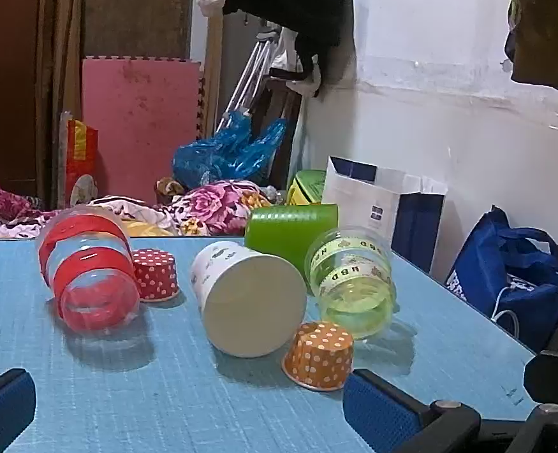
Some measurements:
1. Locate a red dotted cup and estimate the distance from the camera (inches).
(x=157, y=272), 14.0 in
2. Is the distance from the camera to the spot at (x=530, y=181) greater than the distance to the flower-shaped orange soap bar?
I'd need a view that shows the flower-shaped orange soap bar, and this one doesn't.
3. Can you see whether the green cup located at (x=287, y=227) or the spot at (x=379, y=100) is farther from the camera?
It's the spot at (x=379, y=100).
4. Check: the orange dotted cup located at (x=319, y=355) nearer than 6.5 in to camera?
no
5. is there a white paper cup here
yes
